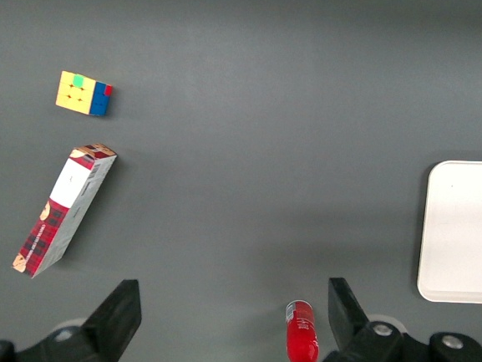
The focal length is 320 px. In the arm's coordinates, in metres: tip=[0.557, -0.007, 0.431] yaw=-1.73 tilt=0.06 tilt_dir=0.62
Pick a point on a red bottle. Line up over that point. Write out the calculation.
Red bottle: pixel (301, 343)
Going straight down, the gripper lands at: (256, 175)
Gap right in the picture ≈ 0.071 m
Gap up in the picture ≈ -0.242 m
Picture right, in the arm's axes = (cos(yaw), sin(yaw)) = (cos(-1.73), sin(-1.73)) = (-0.159, -0.987)
Picture up, in the arm's axes = (-sin(yaw), cos(yaw)) = (0.987, -0.159)
Move = gap right * picture right + gap up * picture up = 0.071 * (-0.159, -0.987) + (-0.242) * (0.987, -0.159) = (-0.250, -0.032) m
New position = tip + move = (0.557, -0.007) + (-0.250, -0.032) = (0.307, -0.039) m
Length of the move = sqrt((-0.250)^2 + (-0.032)^2) = 0.252 m
Already lined up (within 0.02 m)? 0.252 >= 0.02, so no
